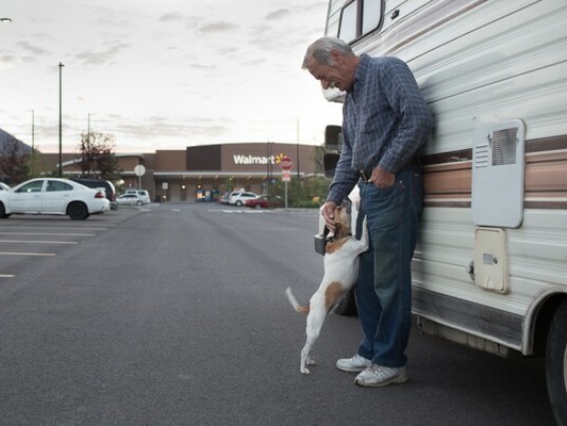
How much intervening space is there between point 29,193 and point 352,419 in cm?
2129

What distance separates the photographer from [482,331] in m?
3.44

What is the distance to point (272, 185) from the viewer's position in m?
59.0

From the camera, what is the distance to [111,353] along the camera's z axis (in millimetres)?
4850

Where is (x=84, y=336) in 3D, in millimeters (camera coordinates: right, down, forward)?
(-1632, 1008, 5357)

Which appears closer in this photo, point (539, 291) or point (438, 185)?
point (539, 291)

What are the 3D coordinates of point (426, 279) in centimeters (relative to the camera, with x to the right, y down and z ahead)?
(87, 41, 403)

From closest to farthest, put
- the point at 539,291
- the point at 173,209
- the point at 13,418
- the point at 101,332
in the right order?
the point at 539,291 < the point at 13,418 < the point at 101,332 < the point at 173,209

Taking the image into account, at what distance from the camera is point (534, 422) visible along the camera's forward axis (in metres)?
3.50

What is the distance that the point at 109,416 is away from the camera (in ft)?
11.6

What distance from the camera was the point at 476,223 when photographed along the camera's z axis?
3416 mm

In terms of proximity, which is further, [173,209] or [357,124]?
[173,209]

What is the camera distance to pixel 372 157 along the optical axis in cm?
404

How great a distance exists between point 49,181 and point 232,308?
58.9ft

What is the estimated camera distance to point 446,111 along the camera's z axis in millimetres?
3777

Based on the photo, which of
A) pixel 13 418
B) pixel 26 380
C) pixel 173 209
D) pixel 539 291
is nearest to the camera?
pixel 539 291

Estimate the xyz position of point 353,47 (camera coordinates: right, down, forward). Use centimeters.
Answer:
(57, -135, 535)

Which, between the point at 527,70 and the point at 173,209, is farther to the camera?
the point at 173,209

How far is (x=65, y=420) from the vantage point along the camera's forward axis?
346 cm

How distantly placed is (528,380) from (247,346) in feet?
6.72

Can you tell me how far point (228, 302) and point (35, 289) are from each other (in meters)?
2.47

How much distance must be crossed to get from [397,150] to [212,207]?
55.4 meters

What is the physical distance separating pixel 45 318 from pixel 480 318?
4.14m
